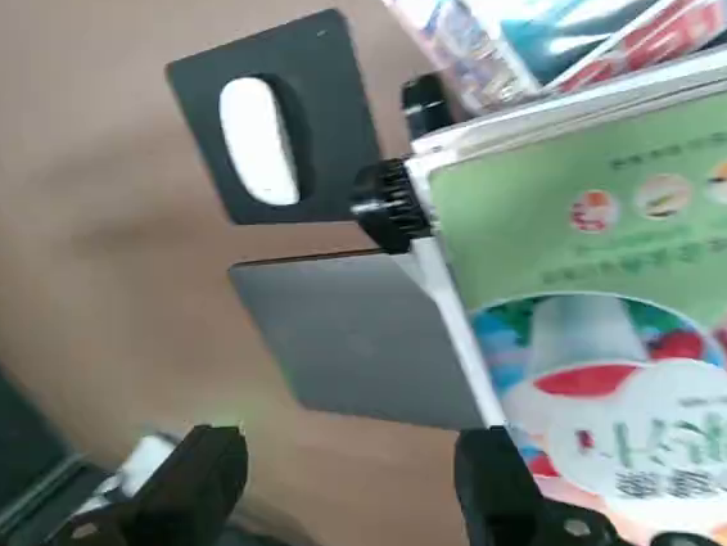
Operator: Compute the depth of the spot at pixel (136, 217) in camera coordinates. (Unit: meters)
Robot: Depth: 0.625 meters.
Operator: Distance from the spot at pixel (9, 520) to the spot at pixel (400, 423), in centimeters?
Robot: roughly 135.3 centimeters
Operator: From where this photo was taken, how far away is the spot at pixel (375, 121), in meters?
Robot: 0.379 meters or so.
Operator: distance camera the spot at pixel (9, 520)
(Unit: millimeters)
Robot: Around 1347 millimeters.
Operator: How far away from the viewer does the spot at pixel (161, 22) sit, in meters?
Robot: The spot at pixel (161, 22) sits about 0.439 meters away.
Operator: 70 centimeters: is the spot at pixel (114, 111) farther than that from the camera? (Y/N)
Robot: N
